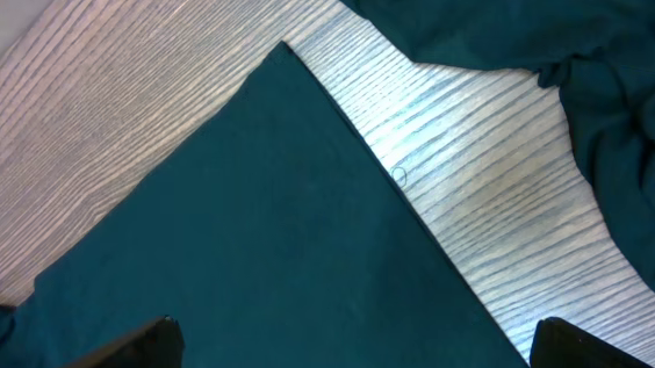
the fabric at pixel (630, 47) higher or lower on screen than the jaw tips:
Higher.
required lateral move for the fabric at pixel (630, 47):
Right.
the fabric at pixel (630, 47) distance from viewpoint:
21.8 centimetres.
